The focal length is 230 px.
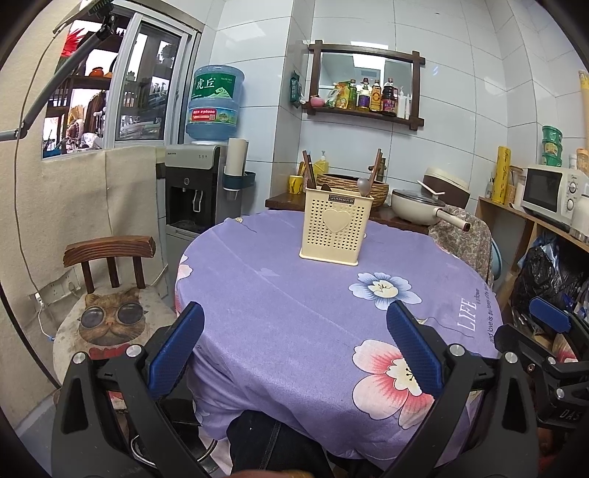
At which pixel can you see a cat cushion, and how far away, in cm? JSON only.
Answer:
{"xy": [110, 324], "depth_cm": 32.4}

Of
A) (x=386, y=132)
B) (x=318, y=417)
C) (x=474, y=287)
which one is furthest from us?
(x=386, y=132)

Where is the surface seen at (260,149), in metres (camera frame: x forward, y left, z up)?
(1.094, 0.176, 0.451)

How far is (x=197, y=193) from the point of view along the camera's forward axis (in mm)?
967

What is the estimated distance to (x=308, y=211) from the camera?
1.532ft

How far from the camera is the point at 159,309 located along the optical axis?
415 millimetres

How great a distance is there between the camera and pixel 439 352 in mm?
62

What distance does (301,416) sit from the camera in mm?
188

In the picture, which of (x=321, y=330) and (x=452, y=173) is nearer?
(x=321, y=330)

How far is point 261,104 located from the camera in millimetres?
1013

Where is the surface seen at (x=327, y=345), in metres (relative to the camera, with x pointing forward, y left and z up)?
(0.261, -0.042, -0.137)

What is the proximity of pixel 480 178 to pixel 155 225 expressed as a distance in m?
1.988

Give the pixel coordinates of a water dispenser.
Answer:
(195, 184)

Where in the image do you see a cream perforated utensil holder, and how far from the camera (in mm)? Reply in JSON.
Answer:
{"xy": [337, 226], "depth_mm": 467}

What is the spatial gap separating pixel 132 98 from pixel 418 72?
5.436ft

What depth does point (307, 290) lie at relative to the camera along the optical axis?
0.380m

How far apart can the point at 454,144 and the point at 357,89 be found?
71.4 cm

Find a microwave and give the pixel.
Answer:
[552, 191]

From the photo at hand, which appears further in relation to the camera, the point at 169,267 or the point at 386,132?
the point at 386,132

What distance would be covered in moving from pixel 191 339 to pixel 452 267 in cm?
61.6

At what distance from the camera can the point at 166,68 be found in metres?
0.820
